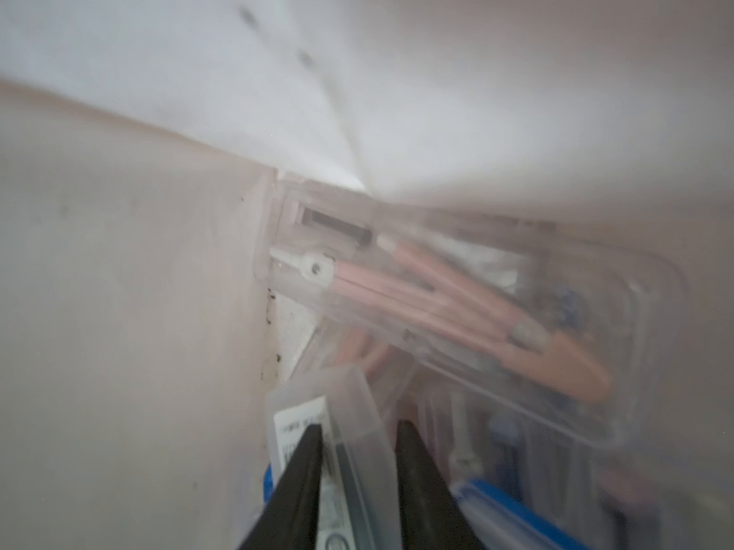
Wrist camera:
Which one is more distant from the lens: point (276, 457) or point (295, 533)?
point (276, 457)

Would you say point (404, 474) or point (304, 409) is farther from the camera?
point (304, 409)

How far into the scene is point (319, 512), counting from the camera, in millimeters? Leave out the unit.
92

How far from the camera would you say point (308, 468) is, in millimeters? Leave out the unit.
77

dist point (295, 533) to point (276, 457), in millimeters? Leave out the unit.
46

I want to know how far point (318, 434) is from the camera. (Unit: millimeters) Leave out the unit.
89

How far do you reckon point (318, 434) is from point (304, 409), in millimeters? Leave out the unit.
19

